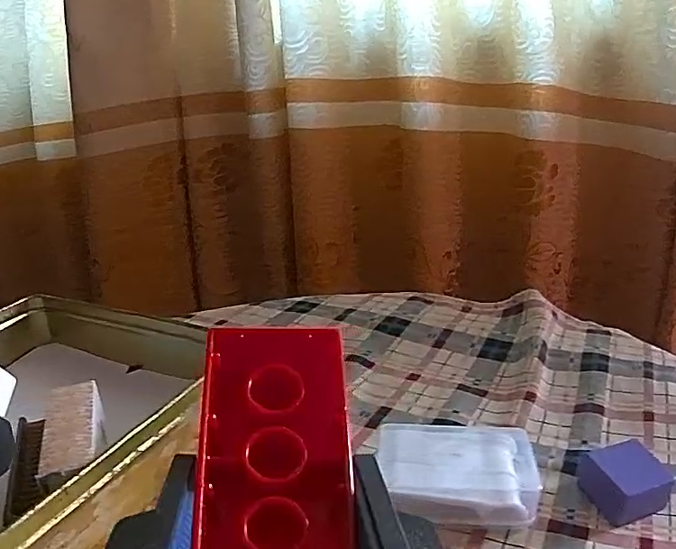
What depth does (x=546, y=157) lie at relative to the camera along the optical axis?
611mm

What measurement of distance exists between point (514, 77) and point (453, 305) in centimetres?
32.8

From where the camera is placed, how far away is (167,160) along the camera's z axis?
77.7 cm

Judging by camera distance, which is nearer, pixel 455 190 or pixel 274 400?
pixel 274 400

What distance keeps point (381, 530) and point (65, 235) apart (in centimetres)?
95.0

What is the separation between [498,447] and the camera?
9.99 inches

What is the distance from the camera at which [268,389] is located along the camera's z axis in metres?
0.120

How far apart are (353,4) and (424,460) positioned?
61.5 cm

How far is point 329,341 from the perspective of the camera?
0.421 feet

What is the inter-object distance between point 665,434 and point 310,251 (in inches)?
21.55

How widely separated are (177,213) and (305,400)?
73.7cm

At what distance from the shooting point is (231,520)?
100 millimetres

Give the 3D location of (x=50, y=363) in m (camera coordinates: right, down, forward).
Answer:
(-0.205, 0.061, 0.354)

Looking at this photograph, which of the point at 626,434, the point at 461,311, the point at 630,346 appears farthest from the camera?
the point at 461,311

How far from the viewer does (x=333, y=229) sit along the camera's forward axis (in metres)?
0.750

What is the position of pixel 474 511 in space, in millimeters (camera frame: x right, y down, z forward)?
(63, 103, 225)

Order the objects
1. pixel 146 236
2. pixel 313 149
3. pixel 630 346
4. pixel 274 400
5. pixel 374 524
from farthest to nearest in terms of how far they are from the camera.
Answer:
pixel 146 236 → pixel 313 149 → pixel 630 346 → pixel 274 400 → pixel 374 524

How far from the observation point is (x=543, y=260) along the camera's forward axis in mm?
648

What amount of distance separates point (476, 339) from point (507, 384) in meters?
0.060

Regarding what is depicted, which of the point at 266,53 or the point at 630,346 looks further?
the point at 266,53

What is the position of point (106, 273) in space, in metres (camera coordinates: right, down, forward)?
(-0.340, -0.005, 0.770)

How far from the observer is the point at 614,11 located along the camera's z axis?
0.595 m

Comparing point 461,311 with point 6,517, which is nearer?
point 6,517
